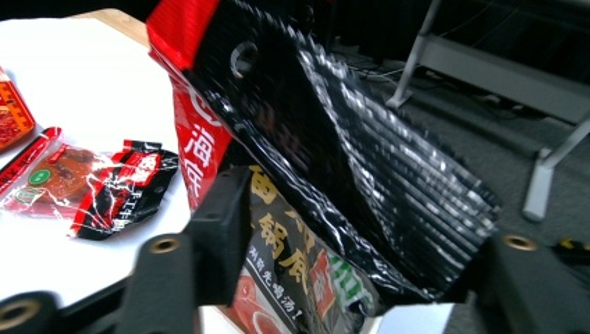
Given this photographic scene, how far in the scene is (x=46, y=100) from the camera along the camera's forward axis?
0.386 metres

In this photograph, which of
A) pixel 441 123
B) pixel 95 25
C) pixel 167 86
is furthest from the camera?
pixel 441 123

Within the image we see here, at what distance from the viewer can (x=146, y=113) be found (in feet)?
1.276

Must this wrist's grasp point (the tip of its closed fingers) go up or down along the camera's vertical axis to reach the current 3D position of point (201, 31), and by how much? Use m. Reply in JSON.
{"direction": "up", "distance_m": 0.050}

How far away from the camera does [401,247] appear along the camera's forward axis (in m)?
0.073

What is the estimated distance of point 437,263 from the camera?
71 millimetres

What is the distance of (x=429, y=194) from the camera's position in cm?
7.3

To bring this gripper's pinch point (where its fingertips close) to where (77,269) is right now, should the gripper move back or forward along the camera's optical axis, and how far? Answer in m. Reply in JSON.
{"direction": "forward", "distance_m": 0.131}

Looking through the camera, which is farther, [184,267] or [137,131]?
[137,131]

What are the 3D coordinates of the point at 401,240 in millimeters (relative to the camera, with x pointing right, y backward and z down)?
(26, -74, 18)

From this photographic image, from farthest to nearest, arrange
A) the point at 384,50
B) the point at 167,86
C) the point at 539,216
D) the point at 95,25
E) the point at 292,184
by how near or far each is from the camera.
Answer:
the point at 384,50, the point at 539,216, the point at 95,25, the point at 167,86, the point at 292,184

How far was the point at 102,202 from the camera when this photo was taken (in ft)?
0.907

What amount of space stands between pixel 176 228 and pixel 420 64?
5.128 feet

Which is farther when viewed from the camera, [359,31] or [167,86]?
[359,31]

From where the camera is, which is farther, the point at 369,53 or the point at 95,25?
the point at 369,53

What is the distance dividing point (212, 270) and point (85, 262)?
0.786ft

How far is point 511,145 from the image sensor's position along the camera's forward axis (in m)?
1.537

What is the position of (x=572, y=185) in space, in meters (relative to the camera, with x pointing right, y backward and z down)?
(1.270, -1.372, 0.086)

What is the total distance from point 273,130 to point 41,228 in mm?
285

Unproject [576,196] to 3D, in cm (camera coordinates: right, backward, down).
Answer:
(124.1, -132.2, 13.2)

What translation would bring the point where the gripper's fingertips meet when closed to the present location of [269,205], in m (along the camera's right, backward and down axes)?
(-0.018, -0.001, 0.008)

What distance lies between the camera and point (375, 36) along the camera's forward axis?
1971mm

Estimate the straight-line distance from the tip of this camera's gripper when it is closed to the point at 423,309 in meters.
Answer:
0.211

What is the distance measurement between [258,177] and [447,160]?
0.210 ft

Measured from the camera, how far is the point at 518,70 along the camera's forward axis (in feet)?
4.284

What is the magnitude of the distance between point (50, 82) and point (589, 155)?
7.125 feet
